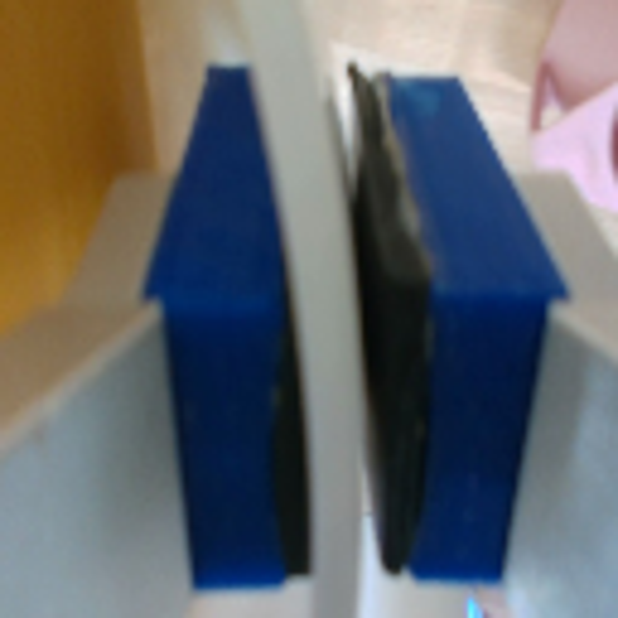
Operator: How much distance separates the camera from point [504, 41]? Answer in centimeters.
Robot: Around 35.5 centimeters.
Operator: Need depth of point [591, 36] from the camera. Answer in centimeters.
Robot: Maybe 34.5 centimeters.
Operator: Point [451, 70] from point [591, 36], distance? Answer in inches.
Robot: My estimate is 3.1 inches.
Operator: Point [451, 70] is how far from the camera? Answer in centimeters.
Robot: 36.0 centimeters from the camera.
